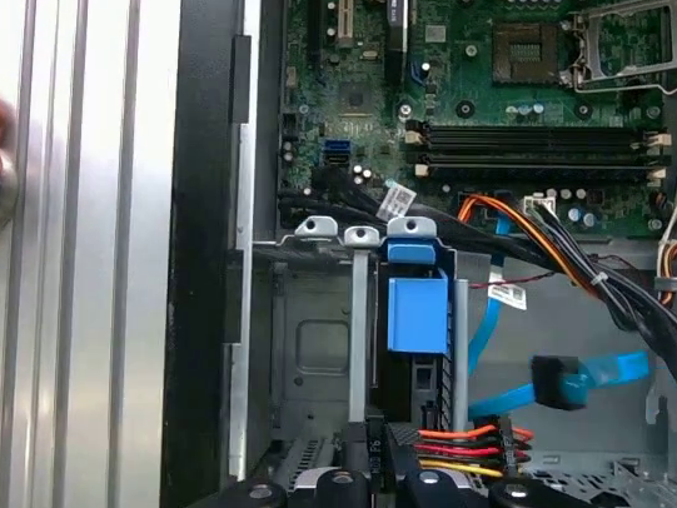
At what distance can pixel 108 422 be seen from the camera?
34.5 cm

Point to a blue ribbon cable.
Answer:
(573, 381)

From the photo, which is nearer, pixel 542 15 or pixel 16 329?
pixel 542 15

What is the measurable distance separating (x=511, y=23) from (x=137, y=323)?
0.323m

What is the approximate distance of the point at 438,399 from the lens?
0.180 metres

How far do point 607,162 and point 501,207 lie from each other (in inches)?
3.29

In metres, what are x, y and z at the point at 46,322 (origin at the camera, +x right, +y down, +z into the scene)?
(-0.207, 0.049, 0.352)

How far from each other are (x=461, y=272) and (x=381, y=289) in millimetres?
100

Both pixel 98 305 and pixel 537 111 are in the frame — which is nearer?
pixel 537 111

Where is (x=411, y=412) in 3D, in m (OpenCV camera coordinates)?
(0.026, 0.057, 0.179)

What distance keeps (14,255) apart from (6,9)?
18.6 cm

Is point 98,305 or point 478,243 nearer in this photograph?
point 478,243

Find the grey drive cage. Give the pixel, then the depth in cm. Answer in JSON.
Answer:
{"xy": [312, 363], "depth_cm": 33.1}

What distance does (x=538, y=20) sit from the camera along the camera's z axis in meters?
0.319

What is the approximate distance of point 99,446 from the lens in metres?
0.344

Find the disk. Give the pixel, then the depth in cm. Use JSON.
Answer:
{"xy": [417, 312], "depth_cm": 17.6}

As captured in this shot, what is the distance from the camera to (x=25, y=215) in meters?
0.359

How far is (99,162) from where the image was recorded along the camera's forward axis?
0.357 meters

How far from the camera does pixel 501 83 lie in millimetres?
318

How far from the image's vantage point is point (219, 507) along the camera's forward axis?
0.100m
